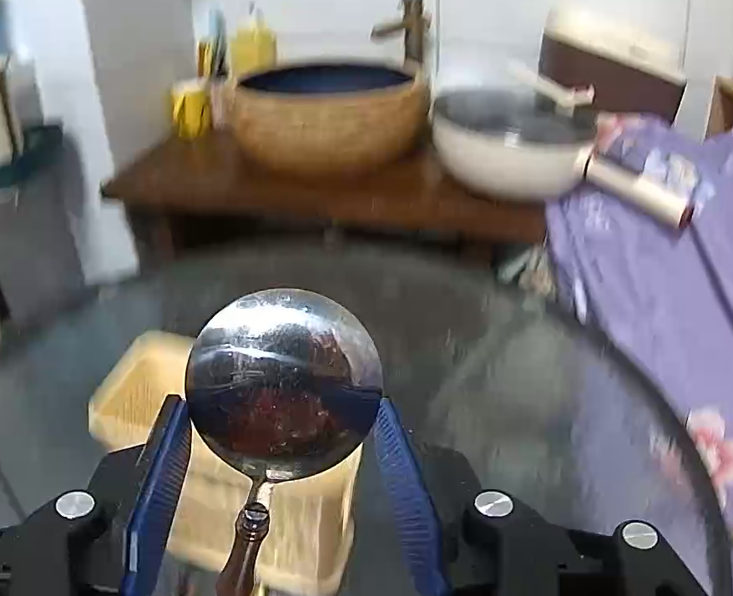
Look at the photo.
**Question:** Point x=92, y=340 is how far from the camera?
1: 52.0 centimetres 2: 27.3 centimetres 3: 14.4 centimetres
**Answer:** 1

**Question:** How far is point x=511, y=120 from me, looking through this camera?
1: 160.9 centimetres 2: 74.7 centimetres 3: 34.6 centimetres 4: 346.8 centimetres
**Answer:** 2

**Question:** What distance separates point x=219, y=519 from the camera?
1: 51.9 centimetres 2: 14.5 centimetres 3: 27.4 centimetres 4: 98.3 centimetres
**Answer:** 3

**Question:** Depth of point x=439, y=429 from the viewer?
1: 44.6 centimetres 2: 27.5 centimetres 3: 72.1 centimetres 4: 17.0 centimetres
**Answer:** 1

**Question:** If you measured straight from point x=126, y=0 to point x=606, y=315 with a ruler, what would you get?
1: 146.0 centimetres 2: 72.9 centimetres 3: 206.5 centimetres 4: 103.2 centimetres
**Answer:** 4

